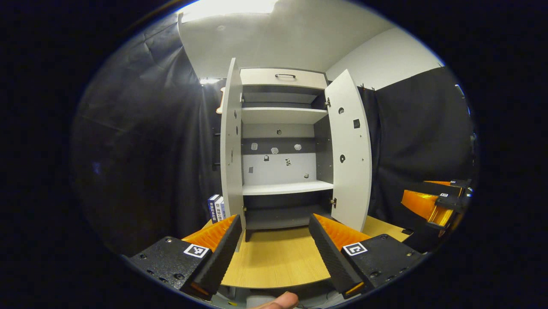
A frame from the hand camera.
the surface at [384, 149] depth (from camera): 94.2 centimetres
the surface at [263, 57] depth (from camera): 159.9 centimetres
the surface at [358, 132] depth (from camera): 42.0 centimetres
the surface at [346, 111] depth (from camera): 47.3 centimetres
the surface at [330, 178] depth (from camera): 71.3 centimetres
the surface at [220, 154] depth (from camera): 34.9 centimetres
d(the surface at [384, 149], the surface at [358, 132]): 87.5 centimetres
